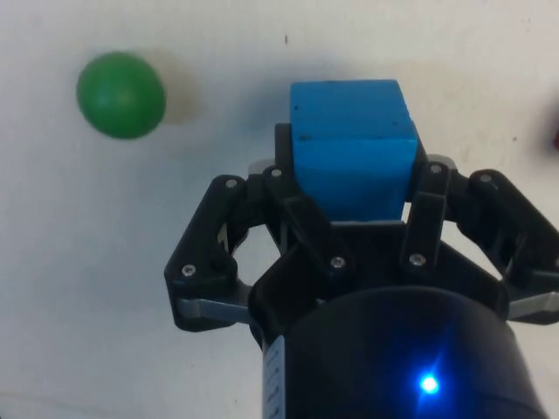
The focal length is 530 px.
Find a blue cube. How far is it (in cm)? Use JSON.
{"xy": [352, 144], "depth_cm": 18.1}
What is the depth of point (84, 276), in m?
0.400
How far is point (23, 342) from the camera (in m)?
0.453
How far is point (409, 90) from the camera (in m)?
0.303
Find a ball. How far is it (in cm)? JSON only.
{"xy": [120, 94], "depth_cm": 25.7}
